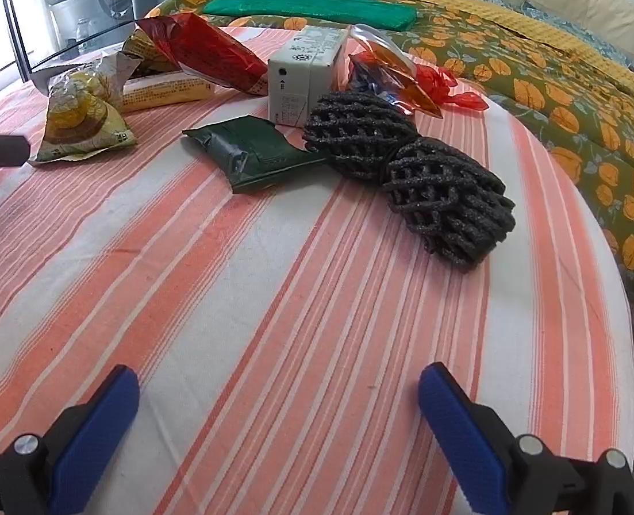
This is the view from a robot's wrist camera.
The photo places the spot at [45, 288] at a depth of 12.5 cm.
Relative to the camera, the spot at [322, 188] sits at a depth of 18.3 cm.
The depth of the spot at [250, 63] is 23.4 cm.
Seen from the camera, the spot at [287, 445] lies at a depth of 9.9 cm.
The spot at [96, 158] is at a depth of 19.3 cm.
